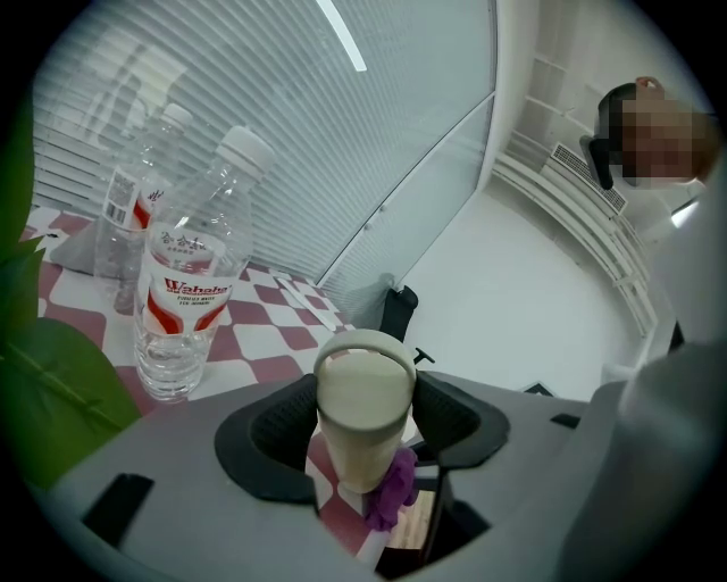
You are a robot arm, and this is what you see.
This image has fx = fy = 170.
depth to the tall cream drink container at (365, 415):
91 mm
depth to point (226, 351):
192 mm
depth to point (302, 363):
286 mm
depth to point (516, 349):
1433 mm
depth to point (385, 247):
1015 mm
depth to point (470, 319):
1608 mm
